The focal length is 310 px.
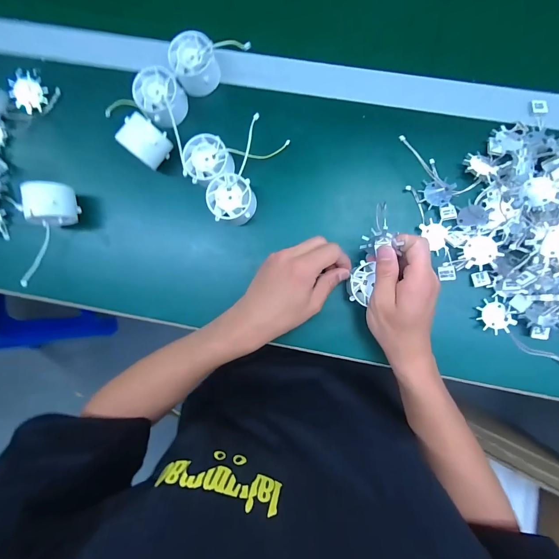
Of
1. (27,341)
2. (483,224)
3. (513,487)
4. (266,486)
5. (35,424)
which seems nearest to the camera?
(266,486)

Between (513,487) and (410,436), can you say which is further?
(513,487)

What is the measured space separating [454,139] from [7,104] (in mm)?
545

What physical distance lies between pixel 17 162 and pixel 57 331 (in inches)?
33.46

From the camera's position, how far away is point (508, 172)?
0.33 metres

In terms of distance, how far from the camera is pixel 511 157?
12.92 inches

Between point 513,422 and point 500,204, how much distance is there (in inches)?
35.87

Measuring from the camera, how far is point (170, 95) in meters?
0.34

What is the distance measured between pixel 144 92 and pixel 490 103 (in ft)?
1.28

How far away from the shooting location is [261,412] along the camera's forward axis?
337 millimetres

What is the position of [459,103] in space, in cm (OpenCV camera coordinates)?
(20.9, -20.4, 35.7)

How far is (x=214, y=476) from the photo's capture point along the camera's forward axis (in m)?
0.23

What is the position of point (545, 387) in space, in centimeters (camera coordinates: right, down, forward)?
(30.9, 12.6, 35.3)

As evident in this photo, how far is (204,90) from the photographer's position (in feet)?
1.22

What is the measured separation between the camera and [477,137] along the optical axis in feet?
1.16

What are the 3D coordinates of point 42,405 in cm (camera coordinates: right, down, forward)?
(-85.5, 45.8, 112.8)

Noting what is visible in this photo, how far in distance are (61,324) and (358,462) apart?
1.12 meters

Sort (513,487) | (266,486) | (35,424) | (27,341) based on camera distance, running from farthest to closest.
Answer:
(27,341)
(513,487)
(35,424)
(266,486)

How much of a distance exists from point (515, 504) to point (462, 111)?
3.240 feet

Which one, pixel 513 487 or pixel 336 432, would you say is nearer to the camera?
pixel 336 432

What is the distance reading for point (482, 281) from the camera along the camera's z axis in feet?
1.12

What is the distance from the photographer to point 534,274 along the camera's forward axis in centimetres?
31.2

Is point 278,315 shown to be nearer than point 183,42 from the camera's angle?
Yes
